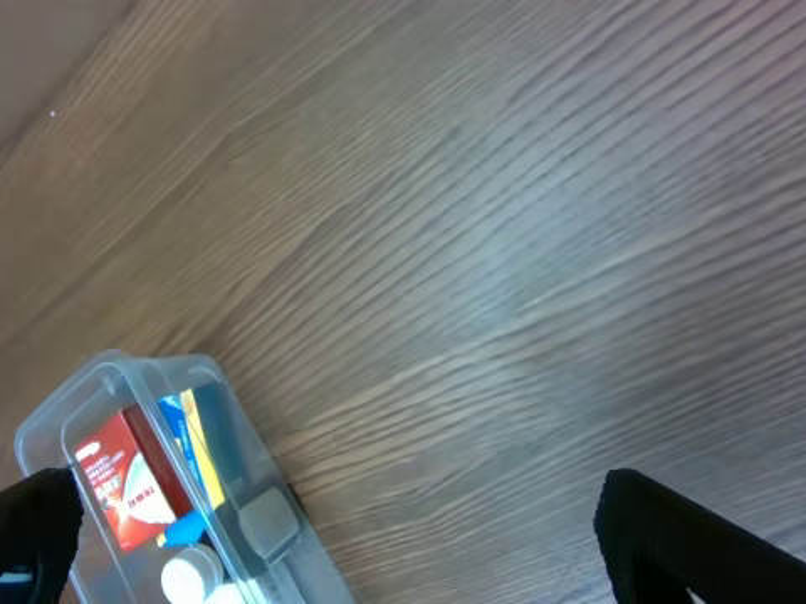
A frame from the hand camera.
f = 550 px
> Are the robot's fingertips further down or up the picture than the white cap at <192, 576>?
up
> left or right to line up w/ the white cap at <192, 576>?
left
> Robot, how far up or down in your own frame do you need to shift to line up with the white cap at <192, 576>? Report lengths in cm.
down 19.8 centimeters
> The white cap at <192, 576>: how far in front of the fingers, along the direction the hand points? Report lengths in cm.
14.1 centimeters
